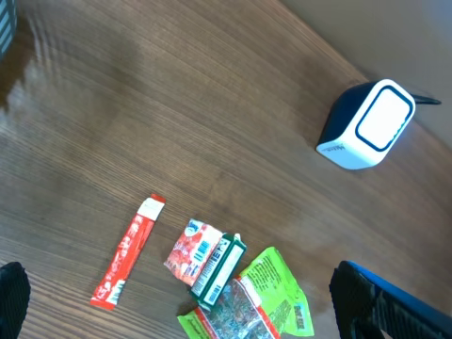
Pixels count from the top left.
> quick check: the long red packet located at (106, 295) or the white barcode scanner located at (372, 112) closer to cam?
the long red packet
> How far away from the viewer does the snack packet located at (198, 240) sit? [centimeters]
approximately 36.9 centimeters
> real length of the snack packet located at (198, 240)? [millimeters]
approximately 73 millimeters
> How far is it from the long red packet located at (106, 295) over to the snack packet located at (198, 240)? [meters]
approximately 0.131 meters
